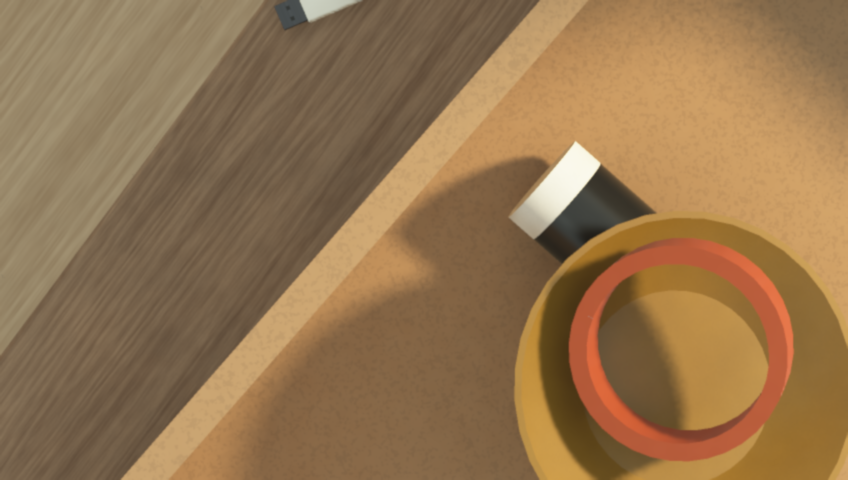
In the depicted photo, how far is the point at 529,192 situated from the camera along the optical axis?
881 millimetres

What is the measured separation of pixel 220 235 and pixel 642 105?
0.673ft

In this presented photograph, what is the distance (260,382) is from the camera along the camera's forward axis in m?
0.903

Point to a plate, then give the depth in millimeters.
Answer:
(685, 360), 848 millimeters

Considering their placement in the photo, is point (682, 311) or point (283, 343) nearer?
point (283, 343)

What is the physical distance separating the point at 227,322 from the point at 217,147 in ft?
0.268

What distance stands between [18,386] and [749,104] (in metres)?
0.365

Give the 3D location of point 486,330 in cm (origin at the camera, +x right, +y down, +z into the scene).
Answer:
(2.9, 4.2, 90.1)

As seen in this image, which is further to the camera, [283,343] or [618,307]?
[618,307]

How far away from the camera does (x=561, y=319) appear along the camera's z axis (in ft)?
2.726

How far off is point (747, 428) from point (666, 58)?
190mm

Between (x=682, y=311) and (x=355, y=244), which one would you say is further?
(x=682, y=311)

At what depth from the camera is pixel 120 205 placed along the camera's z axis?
0.903m

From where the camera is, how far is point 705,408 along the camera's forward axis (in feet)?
2.782

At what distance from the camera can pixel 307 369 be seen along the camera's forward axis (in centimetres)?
90.2

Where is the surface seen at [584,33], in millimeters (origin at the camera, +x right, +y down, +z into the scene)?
(74, -96, 896)

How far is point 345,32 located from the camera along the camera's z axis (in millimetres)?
899

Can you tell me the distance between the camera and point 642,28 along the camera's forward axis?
896 millimetres
